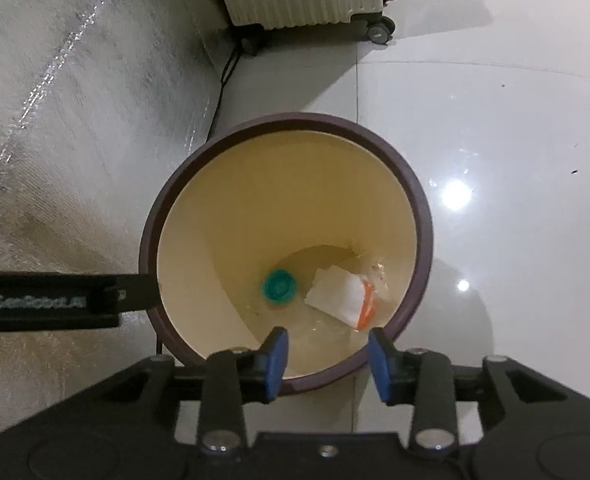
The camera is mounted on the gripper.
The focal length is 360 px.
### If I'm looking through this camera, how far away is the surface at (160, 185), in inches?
21.0 inches

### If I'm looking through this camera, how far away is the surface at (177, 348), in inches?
10.7 inches

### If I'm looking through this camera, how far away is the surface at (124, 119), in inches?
17.4 inches

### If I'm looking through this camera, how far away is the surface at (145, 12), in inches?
17.7 inches

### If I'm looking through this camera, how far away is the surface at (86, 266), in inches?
15.2 inches

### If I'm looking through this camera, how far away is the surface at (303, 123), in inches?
13.2 inches

